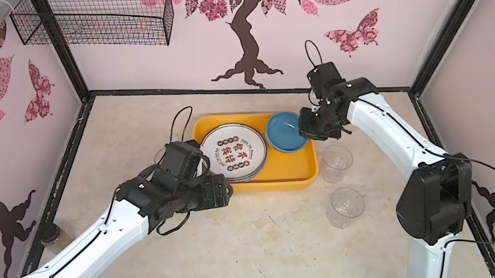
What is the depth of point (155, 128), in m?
1.153
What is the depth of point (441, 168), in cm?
55.8
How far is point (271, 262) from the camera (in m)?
0.869
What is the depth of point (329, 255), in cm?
86.3
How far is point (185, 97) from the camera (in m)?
1.252
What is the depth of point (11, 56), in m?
0.886
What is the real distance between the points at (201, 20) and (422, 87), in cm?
80.3
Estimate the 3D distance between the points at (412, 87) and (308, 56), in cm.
68.3
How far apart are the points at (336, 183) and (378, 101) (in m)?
0.424
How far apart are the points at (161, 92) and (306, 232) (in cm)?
70.0
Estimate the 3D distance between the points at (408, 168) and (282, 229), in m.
0.456
